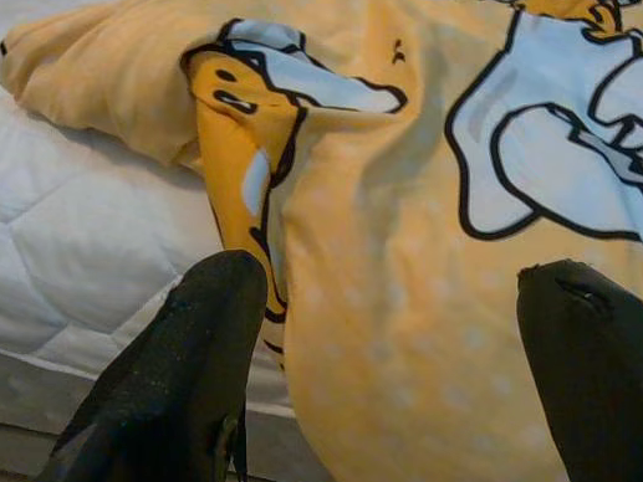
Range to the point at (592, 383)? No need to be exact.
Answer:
It's roughly 7 cm from the lens.
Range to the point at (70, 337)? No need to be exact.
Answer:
It's roughly 39 cm from the lens.
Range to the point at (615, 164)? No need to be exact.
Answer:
It's roughly 29 cm from the lens.
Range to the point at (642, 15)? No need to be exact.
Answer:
It's roughly 41 cm from the lens.
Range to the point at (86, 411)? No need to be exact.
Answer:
It's roughly 6 cm from the lens.
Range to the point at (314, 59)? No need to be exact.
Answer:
It's roughly 36 cm from the lens.
